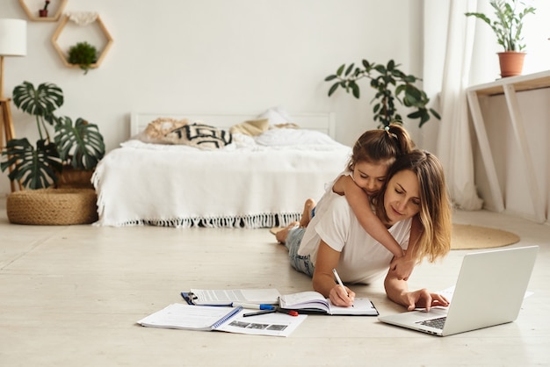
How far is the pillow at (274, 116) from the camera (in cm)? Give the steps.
Edges: (256, 118), (287, 113)
Real size across the view ≈ 24.6 cm
Size in pixels = √((287 - 256)² + (118 - 113)²) = 31 px
Focal length ≈ 720 px
Depth = focal length × real size / size in pixels = 720 × 24.6 / 31 = 571.4 cm
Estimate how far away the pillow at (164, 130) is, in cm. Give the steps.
Edges: (137, 137), (188, 122)
Real size across the view ≈ 38.3 cm
Size in pixels = √((188 - 137)² + (137 - 122)²) = 53 px
Depth = focal length × real size / size in pixels = 720 × 38.3 / 53 = 520.3 cm
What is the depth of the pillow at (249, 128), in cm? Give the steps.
Edges: (229, 131), (269, 125)
Real size across the view ≈ 29.9 cm
Size in pixels = √((269 - 229)² + (131 - 125)²) = 40 px
Depth = focal length × real size / size in pixels = 720 × 29.9 / 40 = 538.2 cm
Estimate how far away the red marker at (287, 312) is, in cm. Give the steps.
Edges: (276, 309), (299, 314)
Real size across the view ≈ 7.2 cm
Size in pixels = √((299 - 276)² + (314 - 309)²) = 24 px
Depth = focal length × real size / size in pixels = 720 × 7.2 / 24 = 216.0 cm
